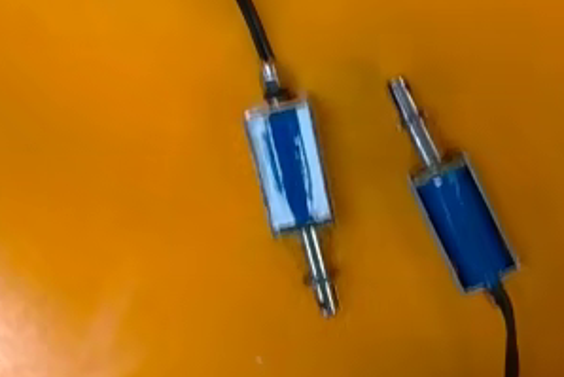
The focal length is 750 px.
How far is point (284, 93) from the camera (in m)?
0.17
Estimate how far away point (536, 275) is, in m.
0.19
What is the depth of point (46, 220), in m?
0.19
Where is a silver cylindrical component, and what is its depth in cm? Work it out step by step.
Pixel: (409, 114)
Edges: (392, 78), (435, 165)
Apparent size = √((435 - 392)² + (165 - 78)²) = 97 px
Real size ≈ 2.2 cm
Depth = focal length × real size / apparent size = 750 × 2.2 / 97 = 17.0 cm
